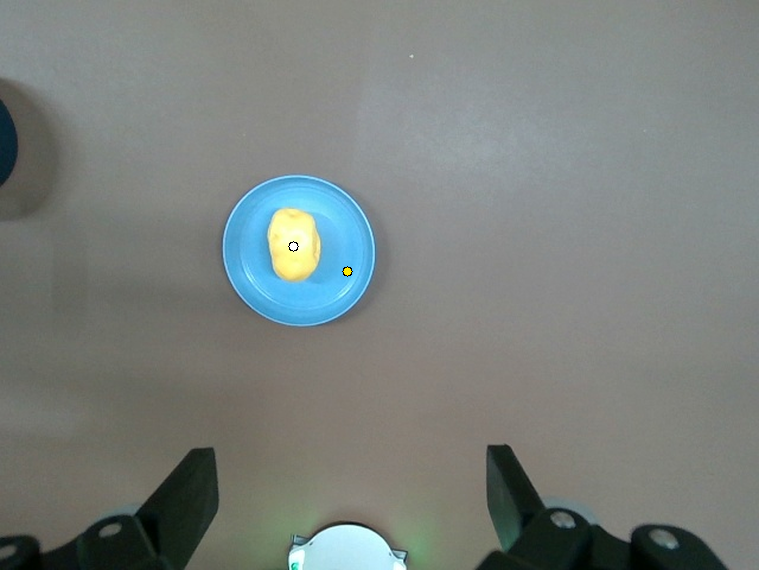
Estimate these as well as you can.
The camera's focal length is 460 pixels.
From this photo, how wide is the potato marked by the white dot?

6.1 centimetres

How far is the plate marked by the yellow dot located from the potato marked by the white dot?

8.7 centimetres

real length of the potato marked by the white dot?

9.0 centimetres

